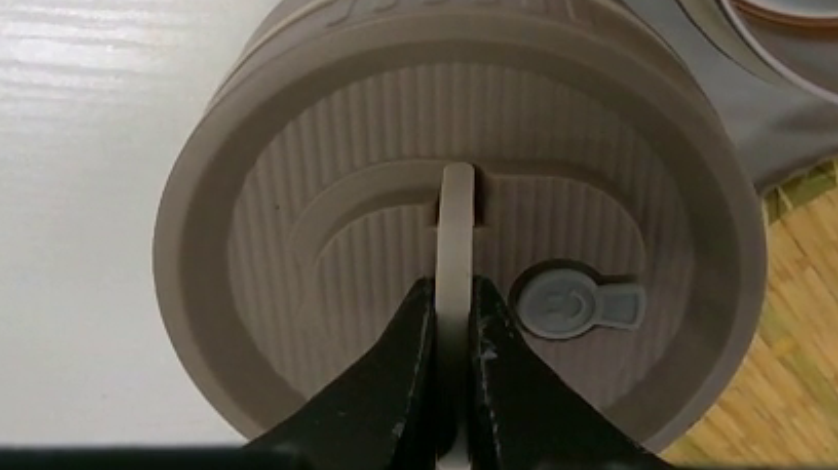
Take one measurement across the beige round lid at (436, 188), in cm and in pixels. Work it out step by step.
Real size ≈ 10.3 cm
Edge pixels: (169, 180), (754, 198)
Apparent size = √((754 − 169)² + (198 − 180)²) = 585 px
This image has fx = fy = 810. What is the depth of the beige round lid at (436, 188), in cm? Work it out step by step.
Depth = focal length × real size / apparent size = 810 × 10.3 / 585 = 14.3 cm
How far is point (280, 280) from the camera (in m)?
0.151
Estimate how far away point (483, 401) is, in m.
0.089
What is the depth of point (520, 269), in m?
0.149
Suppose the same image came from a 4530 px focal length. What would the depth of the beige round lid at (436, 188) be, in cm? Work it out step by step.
Depth = focal length × real size / apparent size = 4530 × 10.3 / 585 = 79.8 cm
